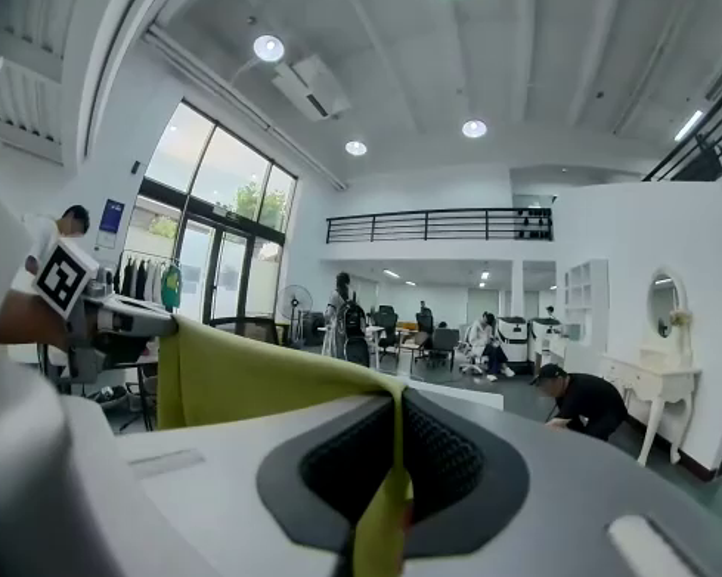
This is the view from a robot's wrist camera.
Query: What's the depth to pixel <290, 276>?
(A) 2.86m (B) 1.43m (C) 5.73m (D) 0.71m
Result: C
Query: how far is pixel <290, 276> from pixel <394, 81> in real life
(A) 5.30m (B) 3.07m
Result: A
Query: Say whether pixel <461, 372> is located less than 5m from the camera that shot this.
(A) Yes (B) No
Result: A
